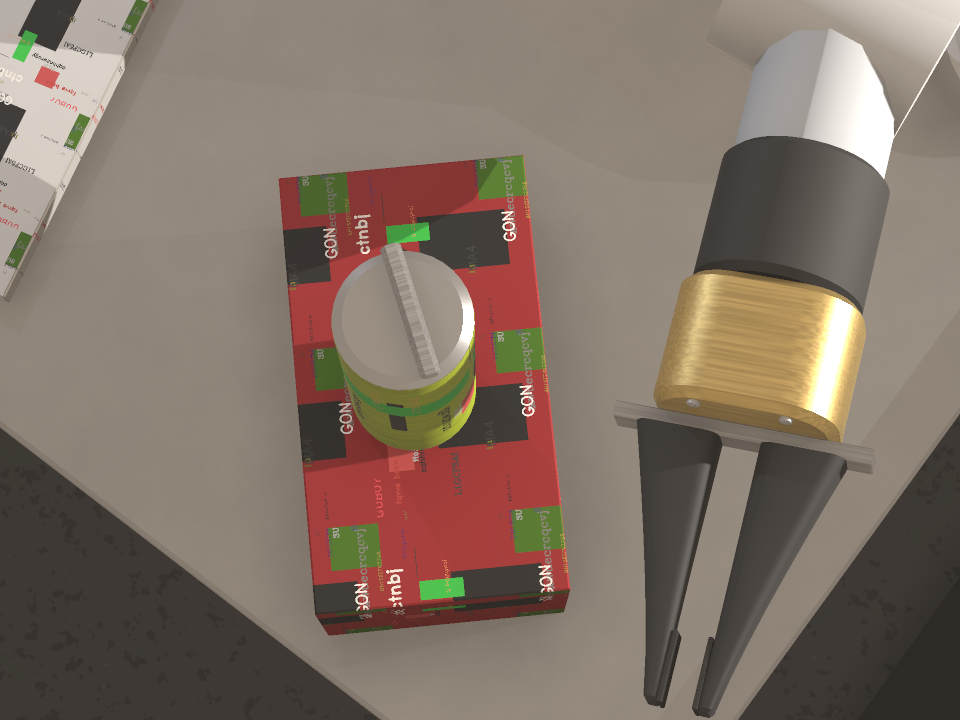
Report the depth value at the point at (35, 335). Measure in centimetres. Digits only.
110.0
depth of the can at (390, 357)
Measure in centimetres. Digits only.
87.0
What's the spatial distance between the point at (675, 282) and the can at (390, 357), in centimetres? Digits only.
26.8
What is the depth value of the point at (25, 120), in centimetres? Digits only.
111.0
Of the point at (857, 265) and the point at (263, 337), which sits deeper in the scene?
point at (263, 337)
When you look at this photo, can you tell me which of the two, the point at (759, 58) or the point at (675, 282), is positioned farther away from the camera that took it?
point at (675, 282)
